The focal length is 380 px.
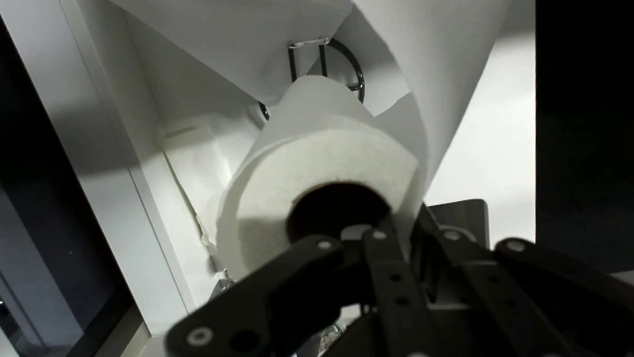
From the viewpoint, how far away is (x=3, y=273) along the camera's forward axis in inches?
26.11

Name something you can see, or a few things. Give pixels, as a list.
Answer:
- core (335, 209)

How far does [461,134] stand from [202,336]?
0.610 m

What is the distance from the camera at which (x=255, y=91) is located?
1.978 feet

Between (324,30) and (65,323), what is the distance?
641mm

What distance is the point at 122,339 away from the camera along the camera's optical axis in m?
0.630

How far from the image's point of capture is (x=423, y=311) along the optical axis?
0.279ft

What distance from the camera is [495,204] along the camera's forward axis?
66.7cm

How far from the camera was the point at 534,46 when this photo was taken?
56.9cm

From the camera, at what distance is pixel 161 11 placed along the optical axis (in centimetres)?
55.0

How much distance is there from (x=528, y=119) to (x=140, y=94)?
616 mm

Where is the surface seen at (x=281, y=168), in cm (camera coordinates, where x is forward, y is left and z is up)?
(14.6, 1.3, 0.4)

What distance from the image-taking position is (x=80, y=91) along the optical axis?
554 millimetres

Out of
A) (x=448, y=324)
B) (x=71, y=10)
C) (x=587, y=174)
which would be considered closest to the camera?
(x=448, y=324)

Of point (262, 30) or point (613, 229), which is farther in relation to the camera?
point (613, 229)

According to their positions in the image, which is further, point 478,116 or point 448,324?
point 478,116

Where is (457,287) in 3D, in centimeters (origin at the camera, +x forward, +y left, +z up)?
(10.3, -3.8, -2.9)
